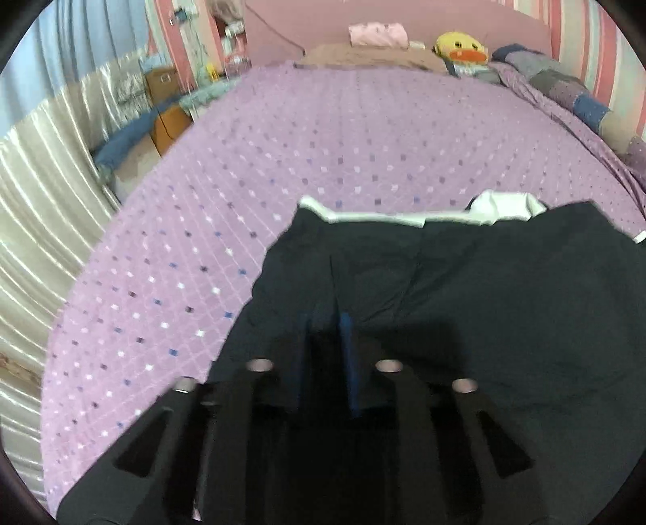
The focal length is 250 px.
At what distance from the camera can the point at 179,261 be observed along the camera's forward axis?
0.895 ft

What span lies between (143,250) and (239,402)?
0.33m

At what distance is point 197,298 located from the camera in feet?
0.78

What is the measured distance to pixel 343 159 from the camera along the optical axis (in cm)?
36.7

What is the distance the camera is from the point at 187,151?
47.7 centimetres

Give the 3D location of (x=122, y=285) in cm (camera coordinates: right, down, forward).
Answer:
(-27.7, 3.8, 25.9)

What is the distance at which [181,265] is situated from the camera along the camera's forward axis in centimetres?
26.8

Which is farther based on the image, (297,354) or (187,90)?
(187,90)

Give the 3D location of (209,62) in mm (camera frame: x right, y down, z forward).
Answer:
(-762, -1299, 1150)

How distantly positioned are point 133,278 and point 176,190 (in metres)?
0.18

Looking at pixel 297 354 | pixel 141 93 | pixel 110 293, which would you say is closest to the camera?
pixel 297 354

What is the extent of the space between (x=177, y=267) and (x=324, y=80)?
0.75 m

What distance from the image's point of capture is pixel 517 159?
35.0 cm

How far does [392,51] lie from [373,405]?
1353 millimetres

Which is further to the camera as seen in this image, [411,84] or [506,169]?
[411,84]

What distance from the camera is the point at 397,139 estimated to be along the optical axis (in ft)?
1.30

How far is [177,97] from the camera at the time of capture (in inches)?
45.11

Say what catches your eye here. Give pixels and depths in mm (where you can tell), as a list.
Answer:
- dark garment (464, 291)
- purple dotted bedspread (323, 141): 407 mm
